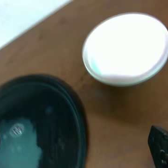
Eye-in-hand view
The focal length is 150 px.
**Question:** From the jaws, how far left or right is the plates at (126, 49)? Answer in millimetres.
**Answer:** I'd say 126 mm right.

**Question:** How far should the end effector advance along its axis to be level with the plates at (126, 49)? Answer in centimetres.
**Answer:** That'd be 28.0 cm.

